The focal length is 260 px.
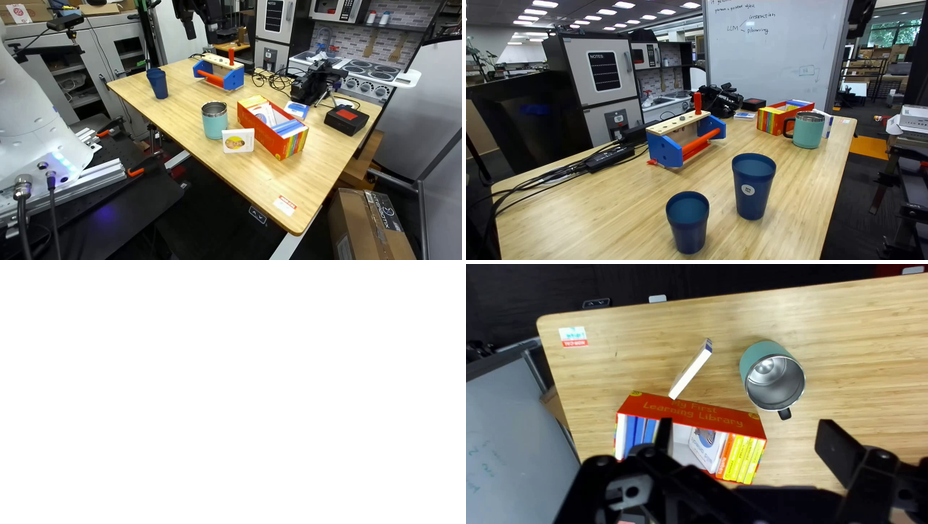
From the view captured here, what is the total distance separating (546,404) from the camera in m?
1.30

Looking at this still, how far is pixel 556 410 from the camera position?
1.32 metres

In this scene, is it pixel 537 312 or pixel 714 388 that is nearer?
pixel 714 388

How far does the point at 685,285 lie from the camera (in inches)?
47.08

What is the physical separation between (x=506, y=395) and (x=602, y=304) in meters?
0.89

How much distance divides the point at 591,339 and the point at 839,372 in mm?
477

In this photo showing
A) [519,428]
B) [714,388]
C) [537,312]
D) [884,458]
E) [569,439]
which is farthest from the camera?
[569,439]

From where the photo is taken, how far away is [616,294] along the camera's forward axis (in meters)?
1.24

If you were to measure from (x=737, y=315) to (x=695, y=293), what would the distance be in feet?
2.64

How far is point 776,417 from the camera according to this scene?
55.1cm

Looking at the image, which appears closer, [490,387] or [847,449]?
[847,449]

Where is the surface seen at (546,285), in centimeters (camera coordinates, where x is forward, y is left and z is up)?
(124.1, 70.9, 51.7)

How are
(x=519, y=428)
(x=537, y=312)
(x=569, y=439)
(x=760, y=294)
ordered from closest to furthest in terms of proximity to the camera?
(x=760, y=294) < (x=519, y=428) < (x=537, y=312) < (x=569, y=439)

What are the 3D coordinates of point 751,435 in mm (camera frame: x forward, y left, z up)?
(464, -95, -70)

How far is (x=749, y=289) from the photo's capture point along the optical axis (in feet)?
3.89

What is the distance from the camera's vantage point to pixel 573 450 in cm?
154.1

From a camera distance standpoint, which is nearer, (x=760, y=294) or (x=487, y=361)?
(x=760, y=294)

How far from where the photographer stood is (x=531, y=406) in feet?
4.08

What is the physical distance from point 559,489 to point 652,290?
1.13 metres

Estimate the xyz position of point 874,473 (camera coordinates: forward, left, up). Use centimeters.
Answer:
(9.4, -6.3, -2.8)

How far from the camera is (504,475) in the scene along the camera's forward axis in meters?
1.07

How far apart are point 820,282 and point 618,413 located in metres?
1.10

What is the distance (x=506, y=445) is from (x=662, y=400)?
92.0cm
